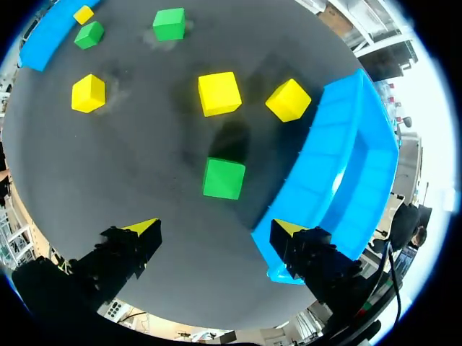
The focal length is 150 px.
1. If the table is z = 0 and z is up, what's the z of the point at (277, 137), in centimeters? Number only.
0.0
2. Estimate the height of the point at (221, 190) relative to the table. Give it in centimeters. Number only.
3.2
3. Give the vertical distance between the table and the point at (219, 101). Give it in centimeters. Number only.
3.0
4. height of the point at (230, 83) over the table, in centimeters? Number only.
3.0
